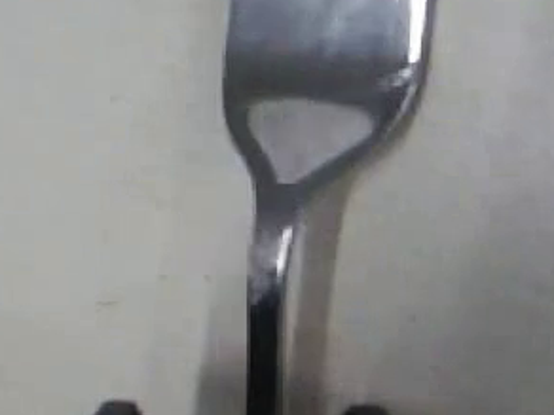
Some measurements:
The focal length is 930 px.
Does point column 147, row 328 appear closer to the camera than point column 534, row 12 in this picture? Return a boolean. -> False
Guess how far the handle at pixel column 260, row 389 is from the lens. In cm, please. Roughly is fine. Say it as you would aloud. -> Thirteen centimetres
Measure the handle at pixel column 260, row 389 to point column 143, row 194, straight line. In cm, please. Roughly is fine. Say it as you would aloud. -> Three centimetres
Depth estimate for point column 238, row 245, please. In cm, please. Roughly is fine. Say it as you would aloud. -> Thirteen centimetres
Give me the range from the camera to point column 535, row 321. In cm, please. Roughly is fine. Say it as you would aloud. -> Eleven centimetres
